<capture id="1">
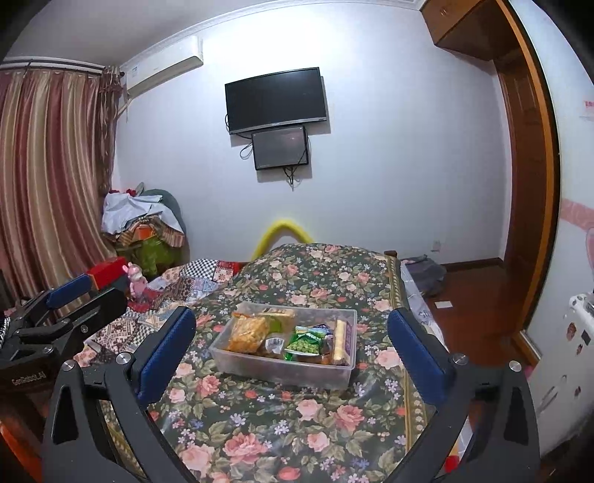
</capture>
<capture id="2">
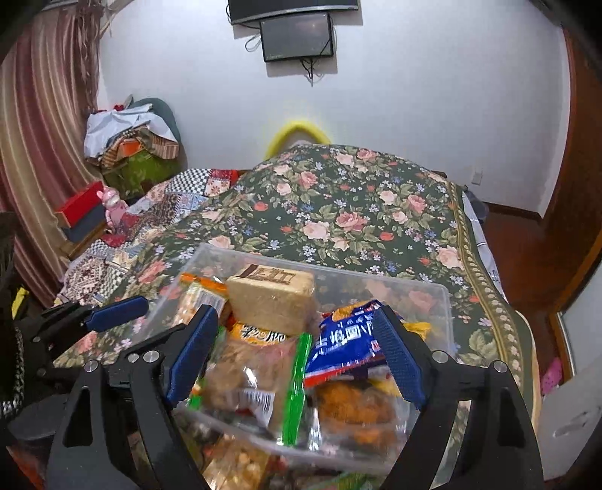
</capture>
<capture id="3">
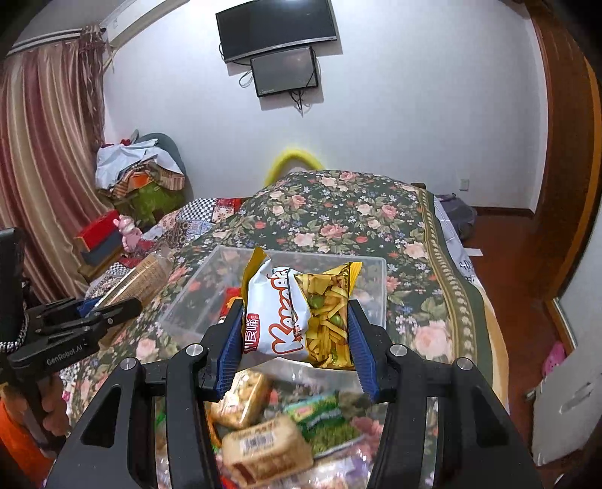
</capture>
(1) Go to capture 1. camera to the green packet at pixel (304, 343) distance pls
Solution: 1 ft.
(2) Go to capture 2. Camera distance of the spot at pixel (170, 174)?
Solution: 5 ft.
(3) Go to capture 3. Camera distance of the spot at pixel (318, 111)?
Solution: 4 ft.
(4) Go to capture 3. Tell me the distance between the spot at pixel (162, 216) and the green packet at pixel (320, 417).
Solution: 5 ft.
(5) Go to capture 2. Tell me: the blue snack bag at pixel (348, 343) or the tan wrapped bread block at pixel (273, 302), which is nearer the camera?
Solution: The blue snack bag.
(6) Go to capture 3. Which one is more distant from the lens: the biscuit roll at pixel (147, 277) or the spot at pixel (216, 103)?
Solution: The spot at pixel (216, 103).
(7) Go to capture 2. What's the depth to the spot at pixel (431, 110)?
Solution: 3 ft.
